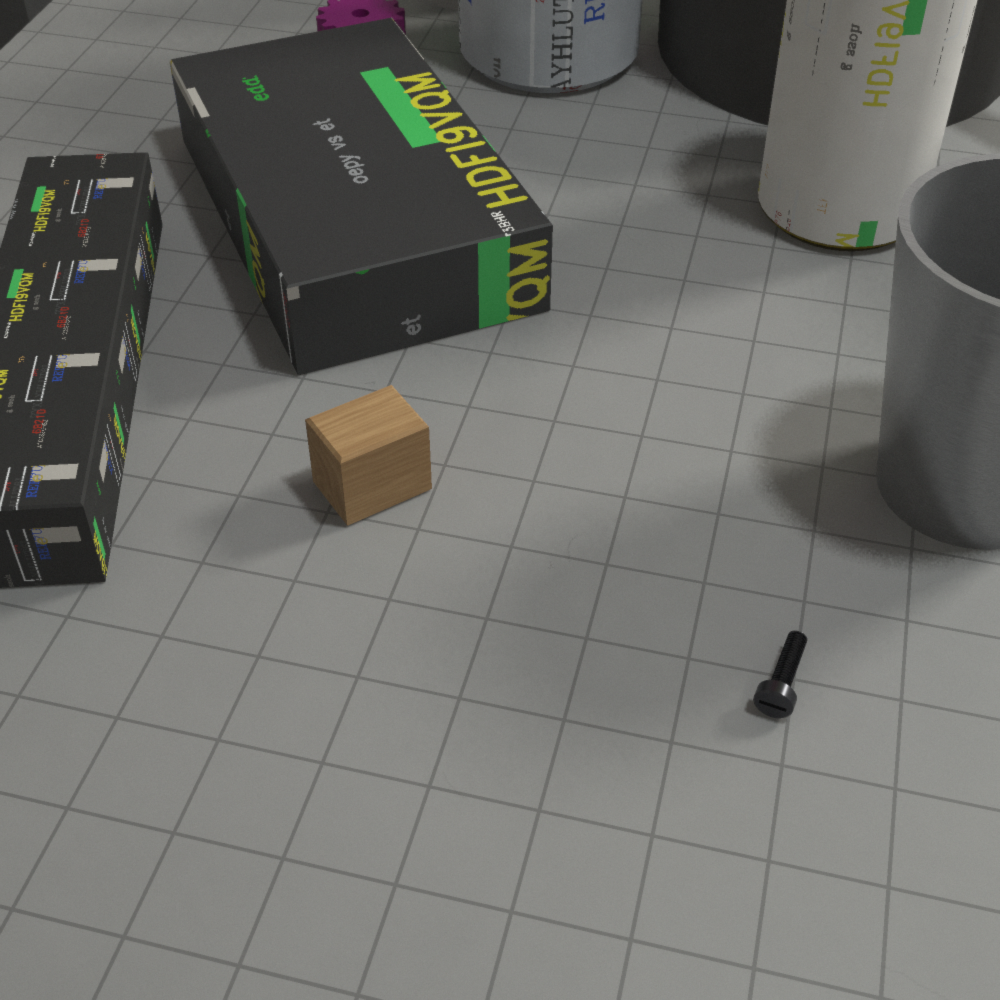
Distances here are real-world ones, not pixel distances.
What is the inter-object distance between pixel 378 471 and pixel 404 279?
8.4cm

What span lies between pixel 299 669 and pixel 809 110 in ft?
0.92

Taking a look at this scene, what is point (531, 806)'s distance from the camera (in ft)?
1.23

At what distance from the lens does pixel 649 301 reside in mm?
532

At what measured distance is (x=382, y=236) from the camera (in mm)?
494

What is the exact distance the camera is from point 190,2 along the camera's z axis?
705 millimetres

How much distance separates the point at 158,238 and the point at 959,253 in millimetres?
301

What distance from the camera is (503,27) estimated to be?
0.62 metres

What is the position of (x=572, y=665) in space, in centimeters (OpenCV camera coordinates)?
(2.1, 4.8, 40.9)

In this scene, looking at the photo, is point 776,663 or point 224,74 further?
point 224,74

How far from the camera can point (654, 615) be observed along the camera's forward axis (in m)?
0.42

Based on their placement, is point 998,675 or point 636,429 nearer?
point 998,675

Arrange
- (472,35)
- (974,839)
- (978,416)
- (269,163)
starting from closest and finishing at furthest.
(974,839)
(978,416)
(269,163)
(472,35)

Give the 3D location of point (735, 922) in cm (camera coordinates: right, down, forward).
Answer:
(5.9, 10.5, 35.2)

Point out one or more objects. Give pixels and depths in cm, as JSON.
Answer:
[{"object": "bolt", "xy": [779, 688], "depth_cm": 38.9}, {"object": "block", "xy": [369, 454], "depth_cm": 43.3}]

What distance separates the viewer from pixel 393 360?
1.664ft

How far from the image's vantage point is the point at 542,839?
36.9 centimetres
